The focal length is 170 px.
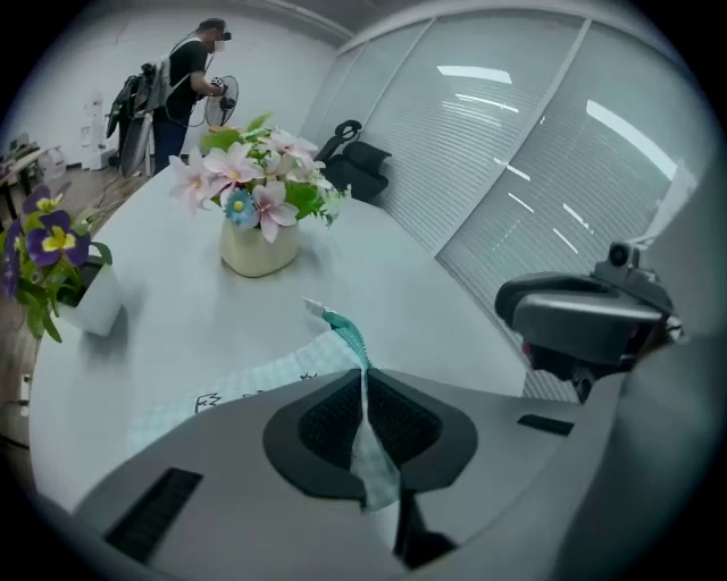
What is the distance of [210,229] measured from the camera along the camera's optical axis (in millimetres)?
248

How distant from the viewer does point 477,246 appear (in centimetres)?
57.7

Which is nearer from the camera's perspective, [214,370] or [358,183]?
[214,370]

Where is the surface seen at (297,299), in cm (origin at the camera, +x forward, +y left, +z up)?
(24.5, 9.6, -1.8)

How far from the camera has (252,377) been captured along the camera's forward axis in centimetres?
14.8

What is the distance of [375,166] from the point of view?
83.1cm

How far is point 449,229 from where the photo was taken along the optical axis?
0.655m

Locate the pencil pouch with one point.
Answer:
(256, 384)

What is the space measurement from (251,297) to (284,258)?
83 millimetres

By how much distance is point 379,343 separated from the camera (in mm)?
256

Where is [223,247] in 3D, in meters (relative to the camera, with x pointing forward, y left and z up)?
(0.207, 0.202, 0.057)

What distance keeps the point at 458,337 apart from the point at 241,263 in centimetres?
44.7

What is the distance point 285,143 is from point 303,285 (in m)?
0.199

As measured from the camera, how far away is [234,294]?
7.85 inches

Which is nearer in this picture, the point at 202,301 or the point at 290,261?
the point at 202,301

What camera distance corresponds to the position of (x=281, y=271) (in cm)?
26.6

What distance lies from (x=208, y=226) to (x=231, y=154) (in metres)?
0.194

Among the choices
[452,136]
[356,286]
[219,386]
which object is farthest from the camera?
[452,136]
